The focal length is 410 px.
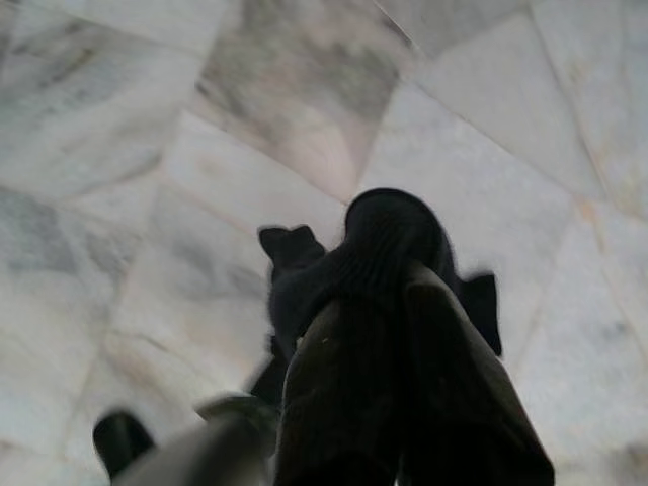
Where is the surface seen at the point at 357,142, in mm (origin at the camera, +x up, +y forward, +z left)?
(153, 657, -53)

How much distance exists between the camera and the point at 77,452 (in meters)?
0.605

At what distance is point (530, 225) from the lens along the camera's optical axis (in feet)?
2.092

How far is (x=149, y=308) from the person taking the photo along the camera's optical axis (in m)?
0.628

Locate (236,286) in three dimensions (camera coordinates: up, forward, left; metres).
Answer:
(-0.073, 0.629, 0.135)

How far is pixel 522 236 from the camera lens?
0.636 m

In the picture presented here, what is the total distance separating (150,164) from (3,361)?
1.225 ft

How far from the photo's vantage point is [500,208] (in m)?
0.641

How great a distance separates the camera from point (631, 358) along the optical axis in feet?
1.990

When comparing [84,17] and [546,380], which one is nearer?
[546,380]

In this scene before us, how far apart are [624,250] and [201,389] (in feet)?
2.213

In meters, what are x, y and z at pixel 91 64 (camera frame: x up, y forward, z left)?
(0.294, 0.691, 0.394)

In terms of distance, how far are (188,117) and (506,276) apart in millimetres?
563

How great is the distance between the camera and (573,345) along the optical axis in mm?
613

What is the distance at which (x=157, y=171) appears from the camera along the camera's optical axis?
2.157 feet

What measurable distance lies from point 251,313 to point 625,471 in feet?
1.914

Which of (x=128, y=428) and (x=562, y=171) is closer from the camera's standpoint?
(x=128, y=428)

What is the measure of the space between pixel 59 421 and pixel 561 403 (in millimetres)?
745

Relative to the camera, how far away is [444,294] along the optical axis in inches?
2.80

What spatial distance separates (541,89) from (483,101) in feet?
0.322

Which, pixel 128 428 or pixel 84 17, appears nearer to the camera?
pixel 128 428
